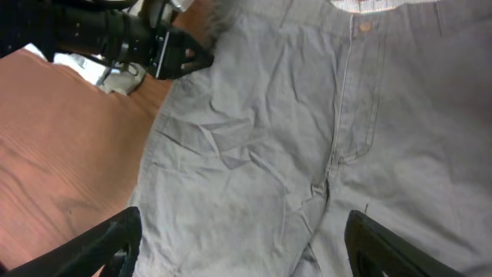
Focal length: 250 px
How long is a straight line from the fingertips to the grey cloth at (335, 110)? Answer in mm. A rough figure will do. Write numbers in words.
Two hundred seventy-seven millimetres
